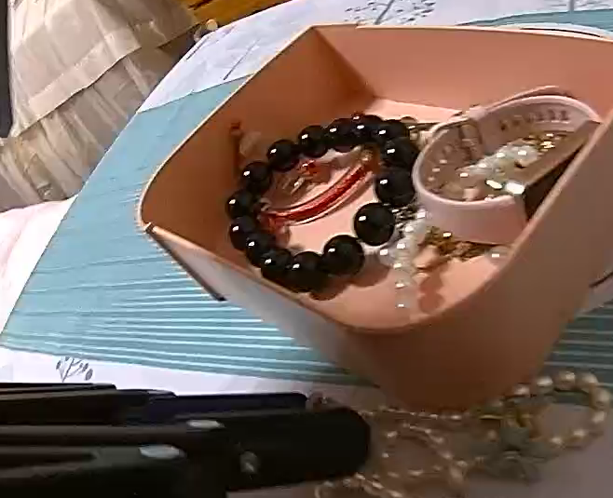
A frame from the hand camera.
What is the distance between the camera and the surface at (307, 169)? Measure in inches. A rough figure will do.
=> around 10 inches
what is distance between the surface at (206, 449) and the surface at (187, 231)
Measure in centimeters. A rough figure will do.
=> around 16 centimeters
